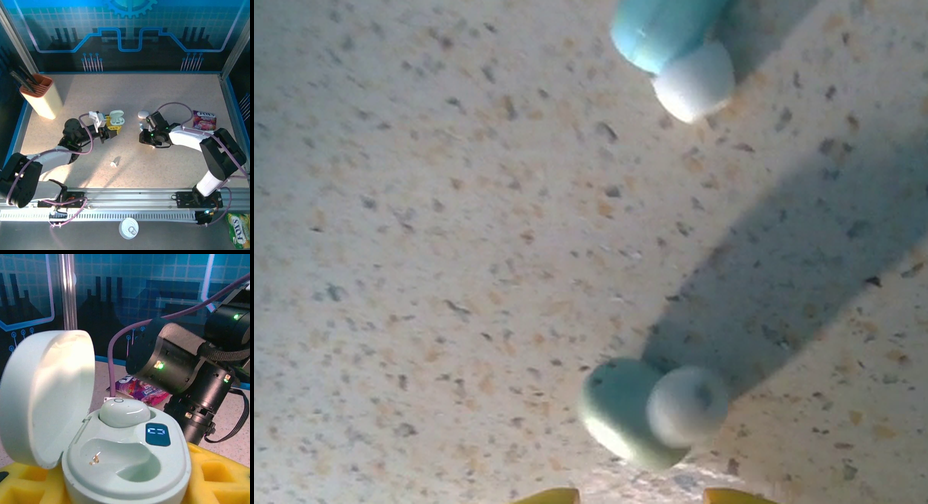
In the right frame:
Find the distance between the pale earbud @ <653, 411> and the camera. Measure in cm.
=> Somewhere near 10cm.
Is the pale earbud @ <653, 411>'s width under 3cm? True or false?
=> True
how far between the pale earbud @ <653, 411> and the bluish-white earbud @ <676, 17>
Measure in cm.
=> 6cm
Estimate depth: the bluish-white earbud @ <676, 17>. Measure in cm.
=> The bluish-white earbud @ <676, 17> sits about 9cm away.
